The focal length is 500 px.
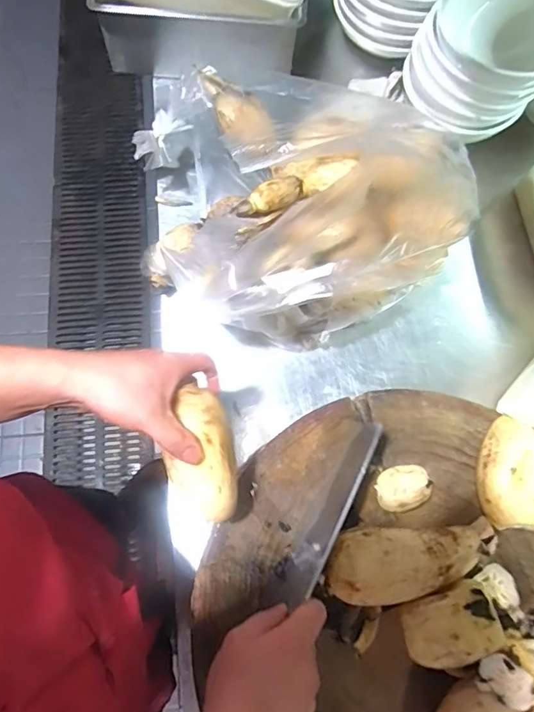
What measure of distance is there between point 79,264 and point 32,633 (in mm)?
1359

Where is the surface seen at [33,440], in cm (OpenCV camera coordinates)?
(-65.4, 23.3, 137.7)

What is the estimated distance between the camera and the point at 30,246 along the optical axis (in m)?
1.48

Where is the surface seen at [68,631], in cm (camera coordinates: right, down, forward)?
(-12.7, 17.4, 32.3)

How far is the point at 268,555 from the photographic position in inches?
20.60

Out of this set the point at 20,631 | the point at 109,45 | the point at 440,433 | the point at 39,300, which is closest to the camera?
the point at 20,631

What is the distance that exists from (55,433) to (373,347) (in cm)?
105.6

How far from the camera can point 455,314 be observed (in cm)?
69.4

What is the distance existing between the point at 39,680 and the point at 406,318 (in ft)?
1.86

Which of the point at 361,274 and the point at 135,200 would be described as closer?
the point at 361,274

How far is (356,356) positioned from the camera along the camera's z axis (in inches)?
26.63

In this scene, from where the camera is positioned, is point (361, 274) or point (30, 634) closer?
point (30, 634)

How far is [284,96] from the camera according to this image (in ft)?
1.98

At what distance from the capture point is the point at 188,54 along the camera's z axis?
70.2 cm

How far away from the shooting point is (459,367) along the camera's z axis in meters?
0.68

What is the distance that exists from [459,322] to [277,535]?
380mm

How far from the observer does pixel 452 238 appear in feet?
1.83

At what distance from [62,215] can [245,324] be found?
46.60 inches

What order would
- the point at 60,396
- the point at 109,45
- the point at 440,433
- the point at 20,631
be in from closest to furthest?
the point at 20,631
the point at 60,396
the point at 440,433
the point at 109,45

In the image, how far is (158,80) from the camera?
75.0 cm

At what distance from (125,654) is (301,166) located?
56.4cm

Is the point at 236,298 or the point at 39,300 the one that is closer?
the point at 236,298

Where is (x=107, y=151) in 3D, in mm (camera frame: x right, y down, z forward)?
(-524, -670, 1559)
